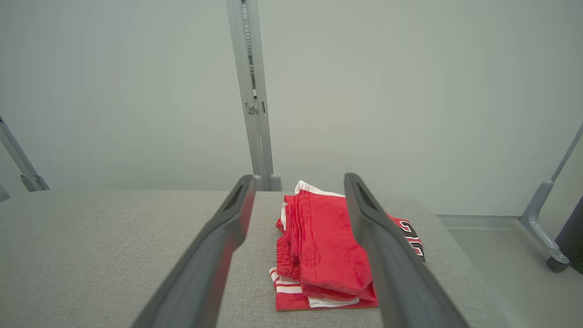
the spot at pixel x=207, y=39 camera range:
0.630 m
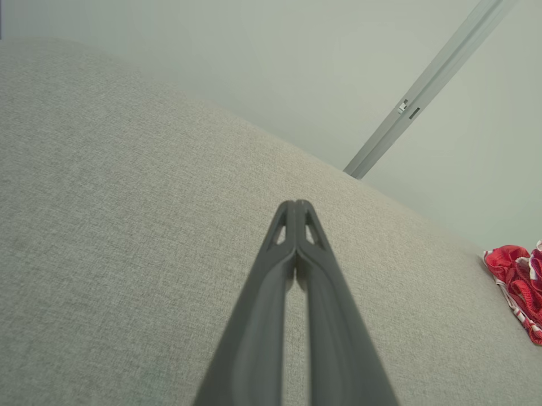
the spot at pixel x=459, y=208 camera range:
0.885 m
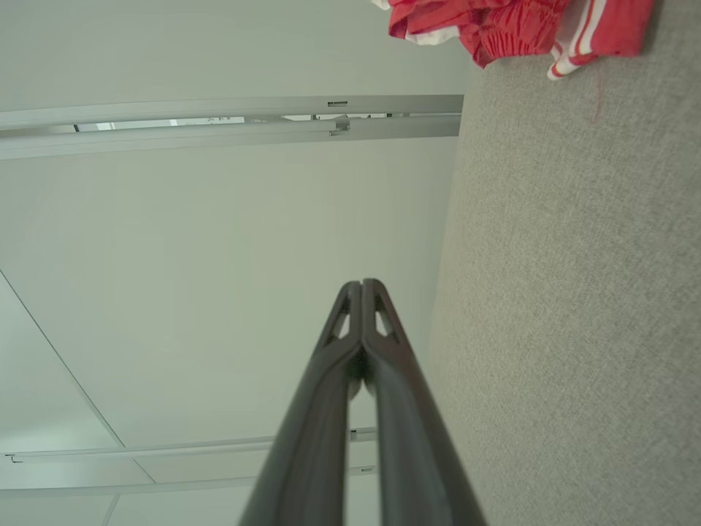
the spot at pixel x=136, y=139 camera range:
0.659 m
